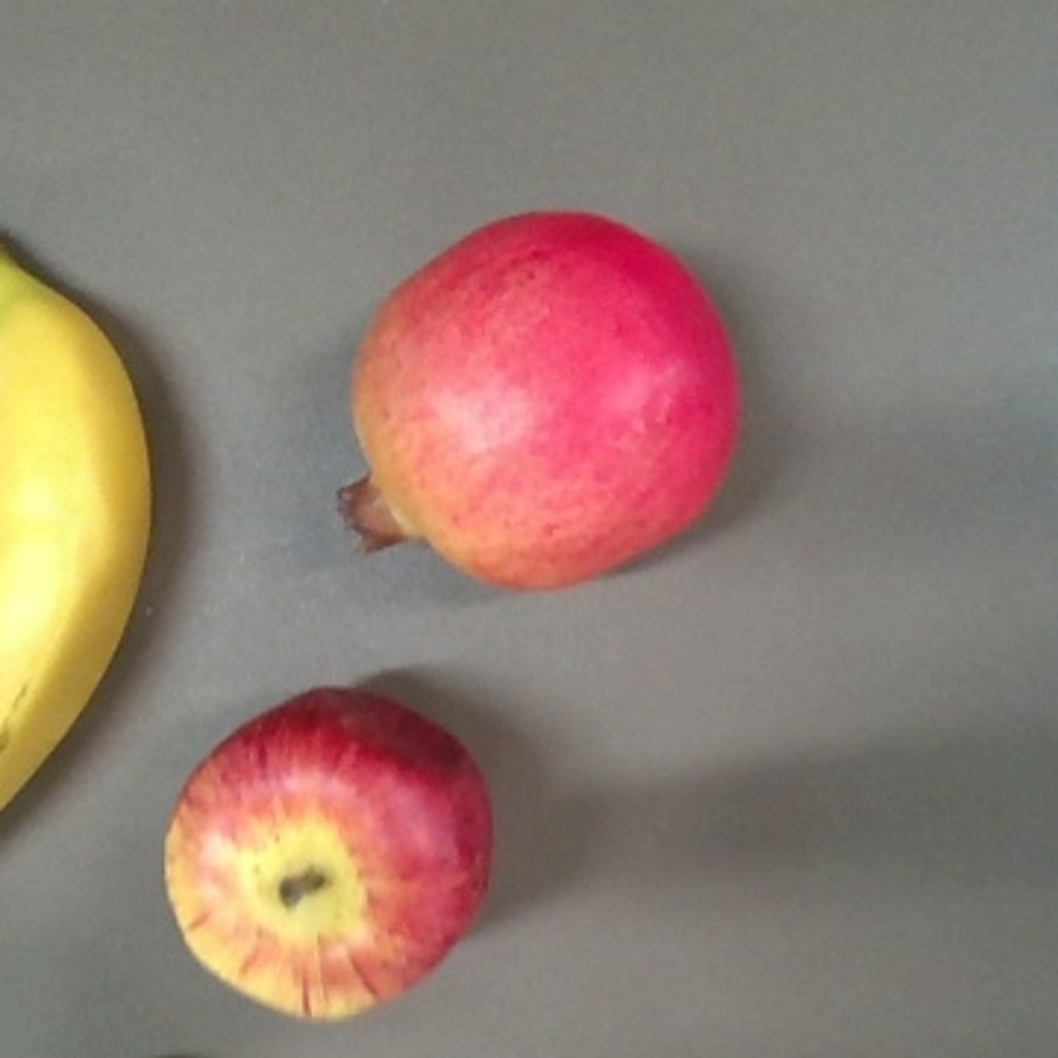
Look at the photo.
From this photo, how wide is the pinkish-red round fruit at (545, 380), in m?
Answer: 0.077 m or so.
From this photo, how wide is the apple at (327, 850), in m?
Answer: 0.064 m or so.
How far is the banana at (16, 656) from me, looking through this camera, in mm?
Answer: 262 mm from the camera.
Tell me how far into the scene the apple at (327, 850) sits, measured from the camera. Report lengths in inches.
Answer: Looks like 9.2 in.
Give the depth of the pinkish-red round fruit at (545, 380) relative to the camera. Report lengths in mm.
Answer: That's 205 mm.
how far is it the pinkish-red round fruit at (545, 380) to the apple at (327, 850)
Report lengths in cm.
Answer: Looks like 10.3 cm.
